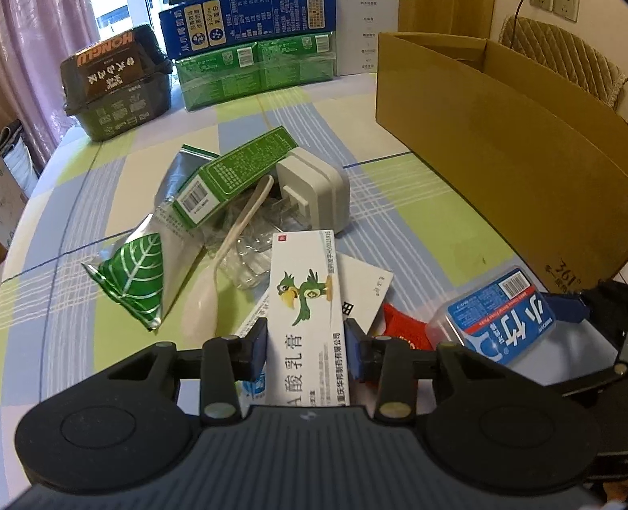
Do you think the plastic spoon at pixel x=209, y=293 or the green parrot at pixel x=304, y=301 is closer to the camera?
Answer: the green parrot
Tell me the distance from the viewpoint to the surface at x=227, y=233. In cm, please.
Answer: about 23.7 cm
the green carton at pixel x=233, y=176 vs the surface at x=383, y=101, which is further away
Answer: the surface at x=383, y=101
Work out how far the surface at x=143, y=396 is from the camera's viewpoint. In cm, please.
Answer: about 5.8 cm
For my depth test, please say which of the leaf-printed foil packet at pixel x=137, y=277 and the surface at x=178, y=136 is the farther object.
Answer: the surface at x=178, y=136
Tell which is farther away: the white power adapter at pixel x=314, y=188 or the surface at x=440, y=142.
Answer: the surface at x=440, y=142
